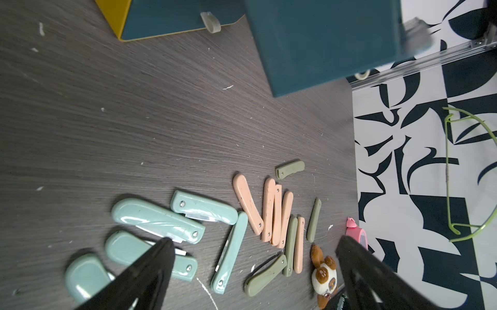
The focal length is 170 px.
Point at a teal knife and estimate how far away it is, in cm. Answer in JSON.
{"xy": [133, 211], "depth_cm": 16.5}
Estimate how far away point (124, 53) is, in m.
0.179
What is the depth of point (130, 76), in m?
0.181
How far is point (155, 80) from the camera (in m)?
0.198
